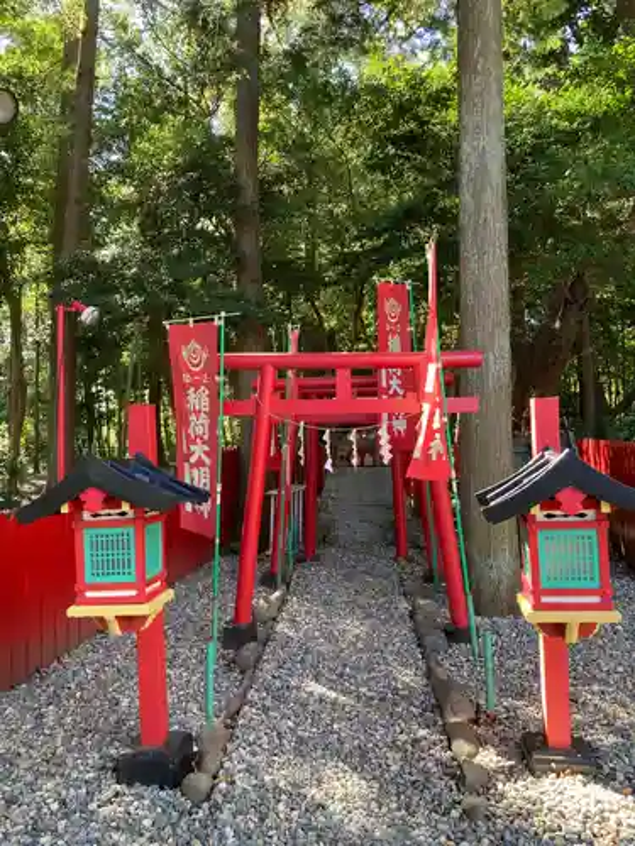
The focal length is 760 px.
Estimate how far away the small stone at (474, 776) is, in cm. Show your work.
Endpoints: (472, 760), (472, 793)
True span ≈ 17.2 cm
Apparent span = 793 - 760 = 33 px
Distance from the camera = focal length × true span / apparent span = 760 × 17.2 / 33 = 396.1 cm
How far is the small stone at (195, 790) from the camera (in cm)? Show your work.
Endpoints: (197, 771), (197, 805)
True span ≈ 17.5 cm
Apparent span = 805 - 771 = 34 px
Distance from the camera = focal length × true span / apparent span = 760 × 17.5 / 34 = 391.2 cm
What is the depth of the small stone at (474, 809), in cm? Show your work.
Endpoints: (474, 794), (474, 821)
True span ≈ 13.4 cm
Apparent span = 821 - 794 = 27 px
Distance from the camera = focal length × true span / apparent span = 760 × 13.4 / 27 = 377.2 cm
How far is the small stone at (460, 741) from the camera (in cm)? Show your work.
Endpoints: (457, 721), (467, 759)
True span ≈ 22.9 cm
Apparent span = √((467 - 457)² + (759 - 721)²) = 39 px
Distance from the camera = focal length × true span / apparent span = 760 × 22.9 / 39 = 446.3 cm
